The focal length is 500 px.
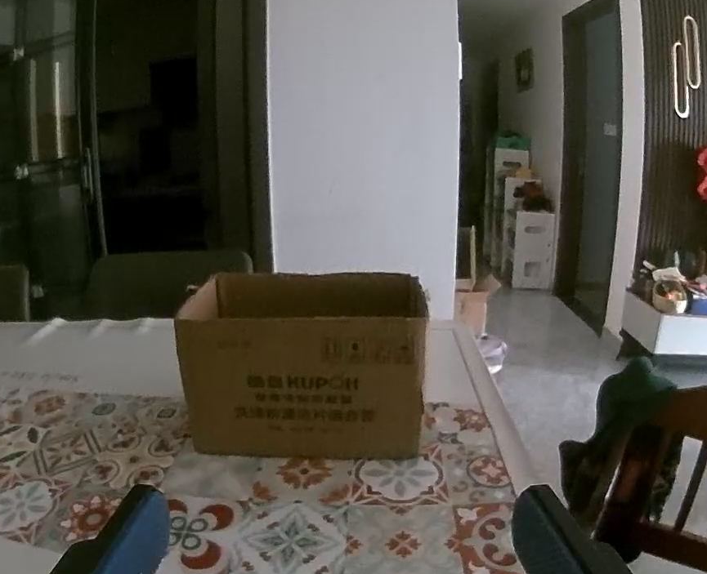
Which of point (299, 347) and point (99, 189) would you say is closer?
point (299, 347)

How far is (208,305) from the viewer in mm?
541

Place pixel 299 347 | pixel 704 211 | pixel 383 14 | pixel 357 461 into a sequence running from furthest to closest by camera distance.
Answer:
pixel 704 211 > pixel 383 14 > pixel 357 461 > pixel 299 347

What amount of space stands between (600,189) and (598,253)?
0.41 metres

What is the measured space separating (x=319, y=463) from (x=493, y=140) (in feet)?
13.49

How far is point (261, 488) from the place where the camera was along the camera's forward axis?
43.2cm

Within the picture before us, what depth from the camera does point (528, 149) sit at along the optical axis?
406.1cm

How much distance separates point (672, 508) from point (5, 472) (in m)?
1.76

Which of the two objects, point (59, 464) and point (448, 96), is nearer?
point (59, 464)

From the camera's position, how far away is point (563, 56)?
3.12 m

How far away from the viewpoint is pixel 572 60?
10.071ft

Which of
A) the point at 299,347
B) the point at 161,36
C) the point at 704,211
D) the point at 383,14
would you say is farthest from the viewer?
the point at 704,211

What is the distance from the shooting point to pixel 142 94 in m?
1.67

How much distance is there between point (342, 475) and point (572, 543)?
0.40m

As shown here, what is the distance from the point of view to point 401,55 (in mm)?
1455

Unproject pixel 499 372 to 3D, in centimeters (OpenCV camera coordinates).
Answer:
(69.7, 39.7, 230.3)

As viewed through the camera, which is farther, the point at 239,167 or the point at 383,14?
the point at 239,167

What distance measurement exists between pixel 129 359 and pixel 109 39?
148.5cm

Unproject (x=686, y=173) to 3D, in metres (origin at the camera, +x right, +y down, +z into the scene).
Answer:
(1.723, -0.644, 2.174)

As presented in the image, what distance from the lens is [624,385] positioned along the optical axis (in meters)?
0.50

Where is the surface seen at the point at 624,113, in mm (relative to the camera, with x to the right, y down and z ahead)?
(1462, -980, 2349)

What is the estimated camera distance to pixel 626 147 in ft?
7.82

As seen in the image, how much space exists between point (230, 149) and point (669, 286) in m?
1.98
